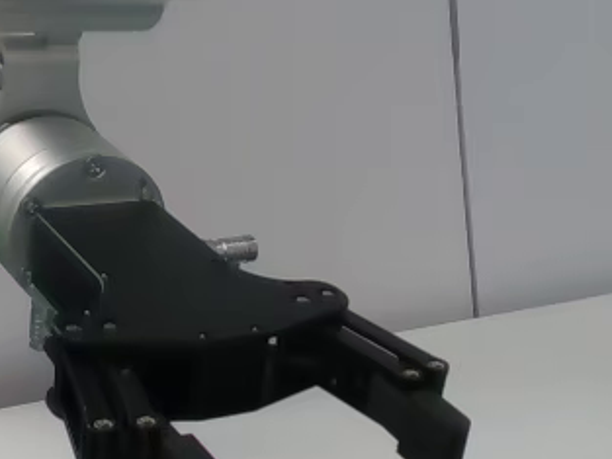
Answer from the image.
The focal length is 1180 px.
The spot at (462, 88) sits 33.1 inches from the camera.
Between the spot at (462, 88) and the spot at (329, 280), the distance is 6.4 inches.
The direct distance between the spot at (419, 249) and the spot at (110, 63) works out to 10.2 inches.
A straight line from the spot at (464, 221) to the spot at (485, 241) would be 0.9 inches long.
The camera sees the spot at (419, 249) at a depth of 34.0 inches.
